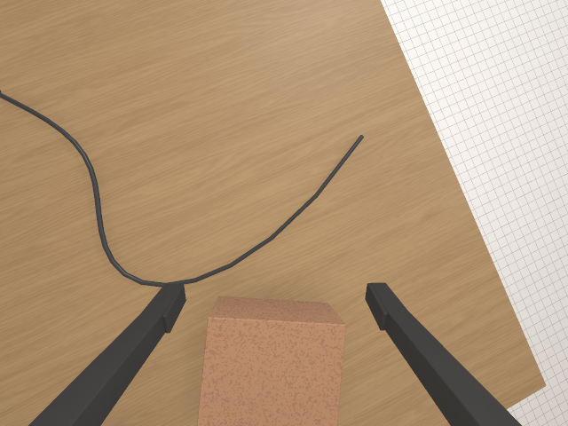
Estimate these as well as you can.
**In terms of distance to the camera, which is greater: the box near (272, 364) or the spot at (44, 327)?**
The spot at (44, 327) is the farther one.

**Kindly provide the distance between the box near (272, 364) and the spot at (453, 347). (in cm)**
It comes to 23.3 cm.

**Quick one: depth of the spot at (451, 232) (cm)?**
About 31.3 cm.

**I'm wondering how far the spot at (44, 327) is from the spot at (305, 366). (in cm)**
They're about 26.9 cm apart.

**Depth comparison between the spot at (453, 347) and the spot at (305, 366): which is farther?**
The spot at (453, 347), I'd say.

